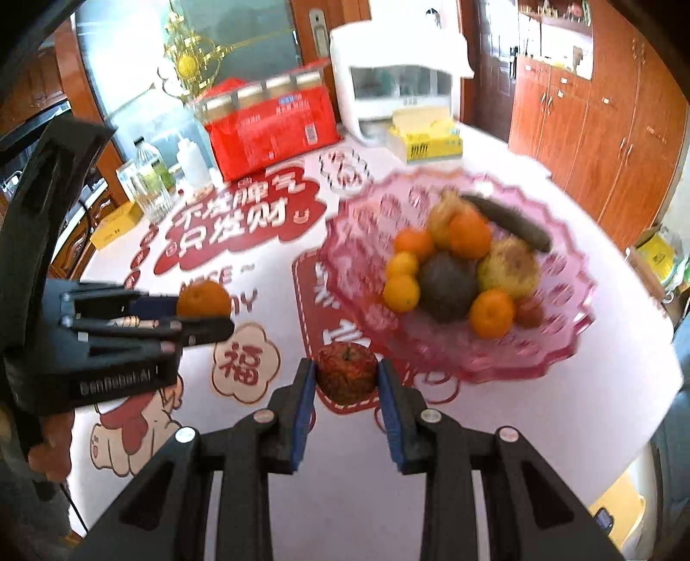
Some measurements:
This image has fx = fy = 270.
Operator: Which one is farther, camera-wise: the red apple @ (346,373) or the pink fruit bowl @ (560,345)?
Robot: the pink fruit bowl
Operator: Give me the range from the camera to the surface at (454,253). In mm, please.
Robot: 228 millimetres
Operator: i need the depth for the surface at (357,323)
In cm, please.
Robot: 18 centimetres
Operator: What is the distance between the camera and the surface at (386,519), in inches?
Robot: 6 inches
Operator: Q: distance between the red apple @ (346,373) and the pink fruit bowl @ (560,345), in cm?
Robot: 16 centimetres
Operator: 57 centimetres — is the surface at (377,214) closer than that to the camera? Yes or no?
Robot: yes
